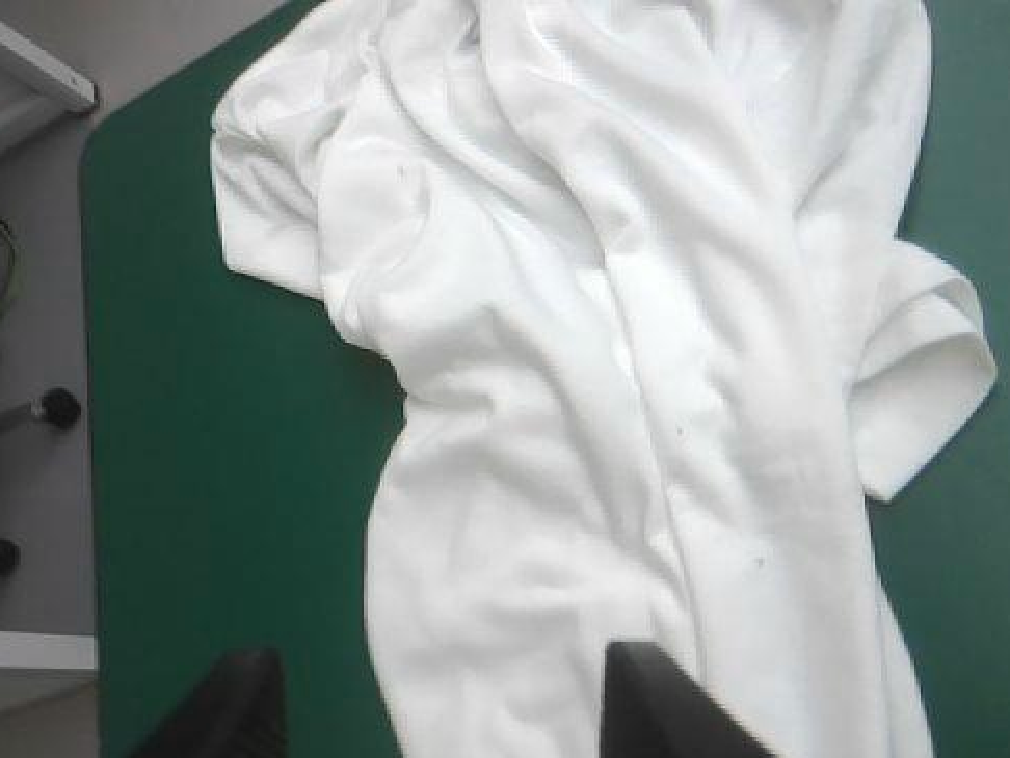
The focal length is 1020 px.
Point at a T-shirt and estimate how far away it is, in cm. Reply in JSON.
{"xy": [653, 376], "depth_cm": 39.1}
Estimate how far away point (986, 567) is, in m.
0.332
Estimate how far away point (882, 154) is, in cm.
38.0
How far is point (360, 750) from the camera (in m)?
0.434
